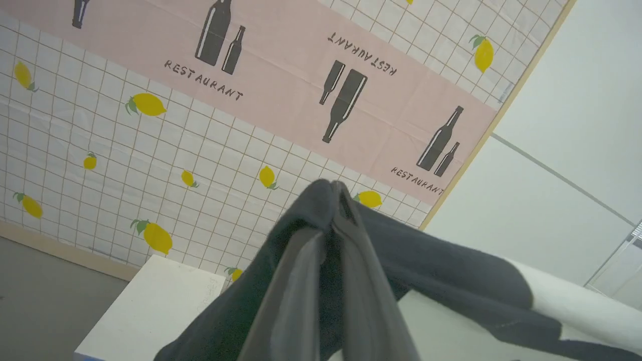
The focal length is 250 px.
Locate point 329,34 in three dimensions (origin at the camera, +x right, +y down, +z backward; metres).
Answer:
(0.022, -0.311, -0.556)

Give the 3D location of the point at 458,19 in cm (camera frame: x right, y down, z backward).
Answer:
(33.1, -36.2, -57.4)

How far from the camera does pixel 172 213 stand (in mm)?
669

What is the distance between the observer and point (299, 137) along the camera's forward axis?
63.0 centimetres

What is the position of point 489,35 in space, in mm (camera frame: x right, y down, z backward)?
(422, -338, -594)

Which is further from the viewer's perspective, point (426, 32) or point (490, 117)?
point (490, 117)

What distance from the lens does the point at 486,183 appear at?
2.567 ft

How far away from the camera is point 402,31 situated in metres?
0.570

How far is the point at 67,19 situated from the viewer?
48.9 cm

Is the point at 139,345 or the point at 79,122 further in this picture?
the point at 79,122

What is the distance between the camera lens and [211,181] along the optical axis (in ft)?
2.123

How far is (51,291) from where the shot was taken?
2.065ft

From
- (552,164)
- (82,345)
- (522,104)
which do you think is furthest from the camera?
(552,164)

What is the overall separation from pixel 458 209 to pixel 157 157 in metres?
0.899

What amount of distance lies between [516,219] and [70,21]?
1365 mm

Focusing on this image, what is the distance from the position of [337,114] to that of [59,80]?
0.644 metres

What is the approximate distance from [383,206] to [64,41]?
0.867 m

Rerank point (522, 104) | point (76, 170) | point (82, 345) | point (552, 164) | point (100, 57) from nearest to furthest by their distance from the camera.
point (82, 345), point (100, 57), point (76, 170), point (522, 104), point (552, 164)

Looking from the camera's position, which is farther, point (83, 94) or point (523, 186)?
point (523, 186)

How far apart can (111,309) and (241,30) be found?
697 mm

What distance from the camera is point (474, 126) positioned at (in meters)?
0.673

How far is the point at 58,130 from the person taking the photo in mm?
566

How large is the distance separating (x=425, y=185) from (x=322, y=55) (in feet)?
1.503
